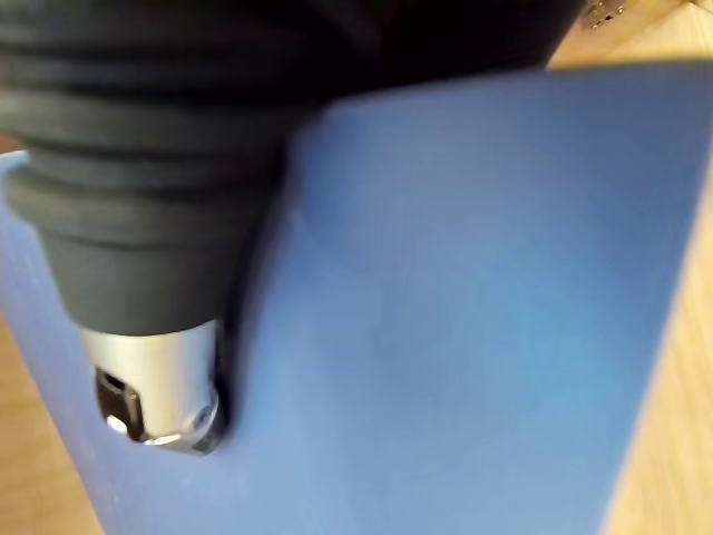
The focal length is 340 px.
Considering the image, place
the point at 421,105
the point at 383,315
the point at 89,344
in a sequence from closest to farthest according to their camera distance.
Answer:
the point at 421,105
the point at 383,315
the point at 89,344

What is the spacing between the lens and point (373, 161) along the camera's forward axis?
2.86 inches

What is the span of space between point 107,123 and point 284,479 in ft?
0.372

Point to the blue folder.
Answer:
(468, 311)

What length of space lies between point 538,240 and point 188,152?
7.3 cm

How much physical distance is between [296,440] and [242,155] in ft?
0.278

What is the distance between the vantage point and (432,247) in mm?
77

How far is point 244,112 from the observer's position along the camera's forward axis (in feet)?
0.214

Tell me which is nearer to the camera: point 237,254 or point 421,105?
point 421,105

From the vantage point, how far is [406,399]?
8.5 cm

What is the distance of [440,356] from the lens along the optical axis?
0.256 ft

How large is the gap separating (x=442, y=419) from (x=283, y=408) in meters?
0.048

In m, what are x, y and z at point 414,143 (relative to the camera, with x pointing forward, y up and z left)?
(0.067, 0.027, -0.014)

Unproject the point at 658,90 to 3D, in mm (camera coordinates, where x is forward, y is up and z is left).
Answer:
(71, 41, -67)

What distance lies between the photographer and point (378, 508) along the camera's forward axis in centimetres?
12.3

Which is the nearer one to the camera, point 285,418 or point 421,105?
point 421,105

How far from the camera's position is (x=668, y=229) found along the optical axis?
0.202 ft

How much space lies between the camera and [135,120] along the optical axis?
0.201ft
